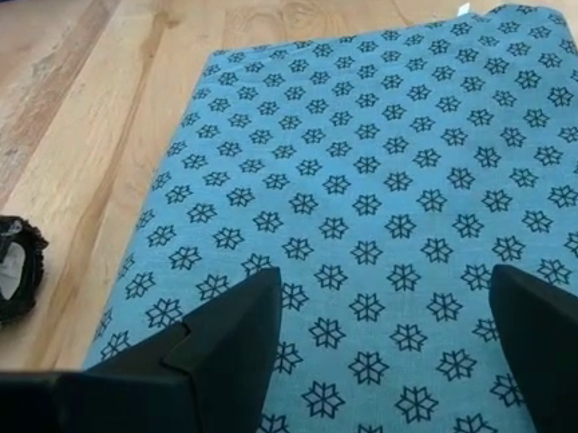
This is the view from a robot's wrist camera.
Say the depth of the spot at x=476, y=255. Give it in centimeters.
11.7 cm
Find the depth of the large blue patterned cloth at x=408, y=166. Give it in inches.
5.6 in
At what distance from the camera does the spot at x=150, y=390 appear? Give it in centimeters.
5.2 cm
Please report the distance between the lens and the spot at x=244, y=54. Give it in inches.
8.3 in
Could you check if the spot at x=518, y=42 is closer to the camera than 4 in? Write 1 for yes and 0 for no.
0
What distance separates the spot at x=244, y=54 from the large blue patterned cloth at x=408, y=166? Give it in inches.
4.4 in
